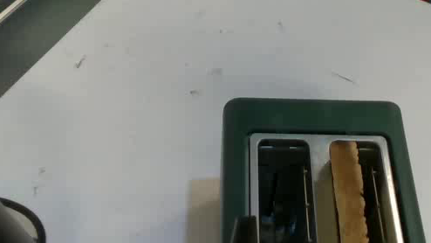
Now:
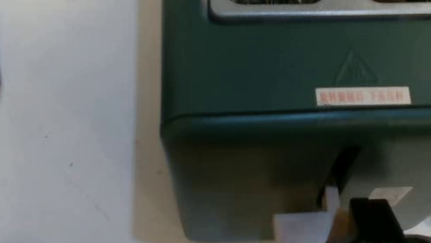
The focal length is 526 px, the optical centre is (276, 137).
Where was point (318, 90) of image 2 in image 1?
out of view
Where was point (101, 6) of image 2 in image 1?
[158, 241]
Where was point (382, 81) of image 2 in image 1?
out of view
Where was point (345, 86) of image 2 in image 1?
out of view
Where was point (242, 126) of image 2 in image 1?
out of view
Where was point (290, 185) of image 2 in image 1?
out of view
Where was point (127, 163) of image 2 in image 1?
out of view
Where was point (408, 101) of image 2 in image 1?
out of view
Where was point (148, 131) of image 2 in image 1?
out of view
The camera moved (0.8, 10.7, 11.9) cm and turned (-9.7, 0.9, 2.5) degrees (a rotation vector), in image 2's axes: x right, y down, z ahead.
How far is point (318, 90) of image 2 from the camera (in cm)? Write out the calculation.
Match in image 1: out of view, so can't triangulate
Depth: about 16.7 cm
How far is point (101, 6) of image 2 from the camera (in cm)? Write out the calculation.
Match in image 1: (158, 241)
Lens distortion: small
With the camera's turn undone = (158, 241) rotated by (9.7, -0.9, -2.5) degrees = (154, 156)
Shift in y = 156 - 6 = 150 px
Pixels from centre = 156 - 137 = 19 px
Depth = (focal length * move down - pixels from centre * move ahead) / shift = (526 * 10.7 - 19 * 11.9) / 150 = (5628.2 - 226.1) / 150 = 5402.1 / 150 = 36.0 cm
